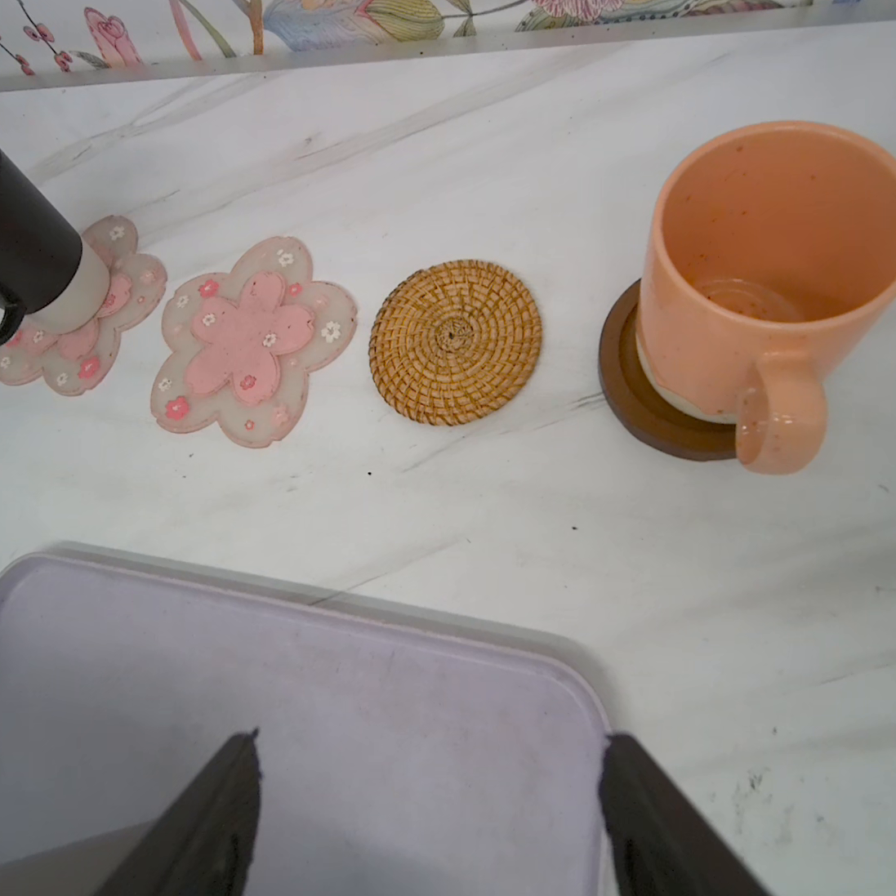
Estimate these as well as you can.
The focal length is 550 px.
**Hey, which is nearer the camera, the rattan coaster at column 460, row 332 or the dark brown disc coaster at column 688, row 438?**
dark brown disc coaster

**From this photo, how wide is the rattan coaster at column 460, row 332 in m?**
0.11

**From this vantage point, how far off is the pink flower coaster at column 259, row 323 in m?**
0.38

